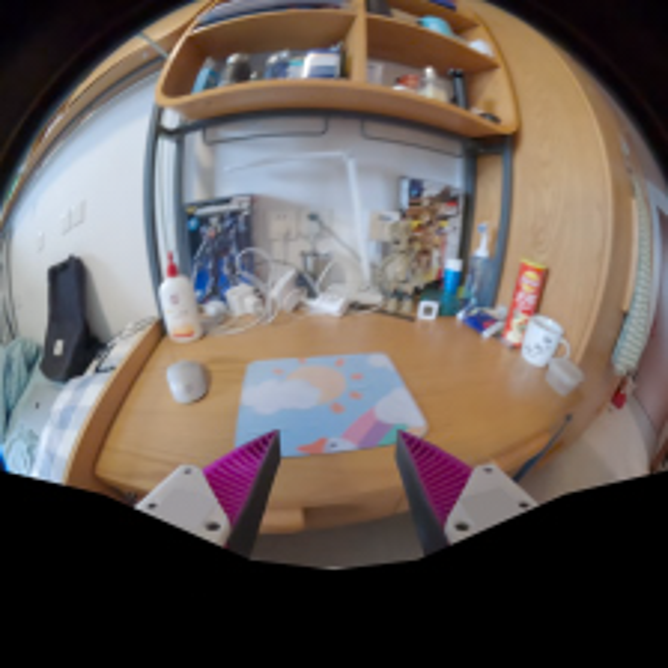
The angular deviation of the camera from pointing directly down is 62°.
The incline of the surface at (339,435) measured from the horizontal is 1°.
